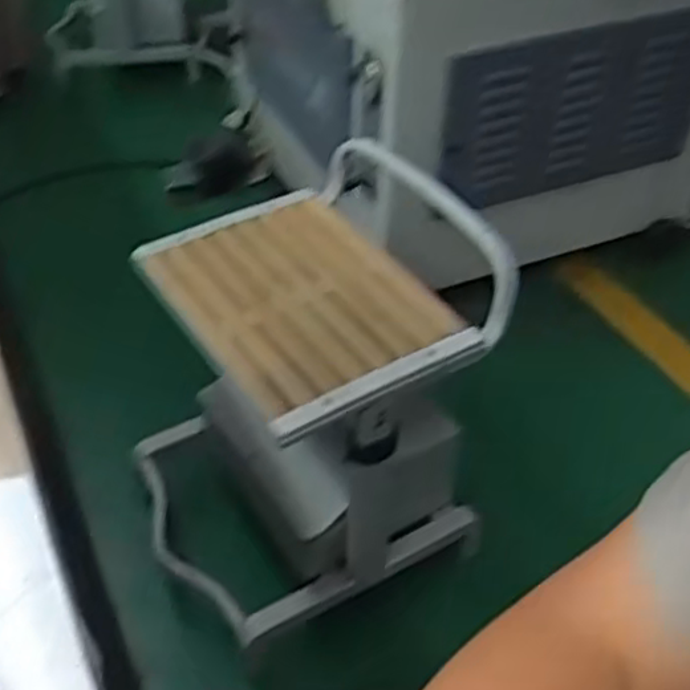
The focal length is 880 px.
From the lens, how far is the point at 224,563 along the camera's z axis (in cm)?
120.2

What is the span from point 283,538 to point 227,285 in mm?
359

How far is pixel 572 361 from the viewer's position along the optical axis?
1.631 metres

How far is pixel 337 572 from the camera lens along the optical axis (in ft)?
3.930

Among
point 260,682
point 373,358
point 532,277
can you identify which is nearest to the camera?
point 373,358

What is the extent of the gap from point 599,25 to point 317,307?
0.785 m

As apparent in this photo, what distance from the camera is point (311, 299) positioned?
106.8 centimetres

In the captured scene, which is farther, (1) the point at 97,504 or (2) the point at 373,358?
(1) the point at 97,504

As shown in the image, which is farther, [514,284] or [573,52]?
[573,52]

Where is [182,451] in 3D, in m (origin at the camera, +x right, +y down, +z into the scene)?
(-0.249, 0.164, 1.331)

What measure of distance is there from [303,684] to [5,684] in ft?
2.599

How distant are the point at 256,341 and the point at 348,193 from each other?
638mm

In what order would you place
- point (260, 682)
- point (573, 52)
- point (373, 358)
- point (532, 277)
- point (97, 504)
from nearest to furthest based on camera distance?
point (373, 358)
point (260, 682)
point (97, 504)
point (573, 52)
point (532, 277)

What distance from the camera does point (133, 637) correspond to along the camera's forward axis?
3.731ft

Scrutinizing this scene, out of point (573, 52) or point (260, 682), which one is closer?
point (260, 682)

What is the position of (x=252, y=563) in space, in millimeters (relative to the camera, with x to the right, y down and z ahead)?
(-125, 295, 1180)

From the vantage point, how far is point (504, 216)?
1.655 m

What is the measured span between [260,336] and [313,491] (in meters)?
0.214

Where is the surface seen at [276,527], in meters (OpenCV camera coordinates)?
(-0.093, 0.248, 1.186)

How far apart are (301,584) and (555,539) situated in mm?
644

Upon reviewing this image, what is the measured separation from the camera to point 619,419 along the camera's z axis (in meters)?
1.643

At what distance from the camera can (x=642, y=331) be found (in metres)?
1.766

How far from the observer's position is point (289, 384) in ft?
3.257
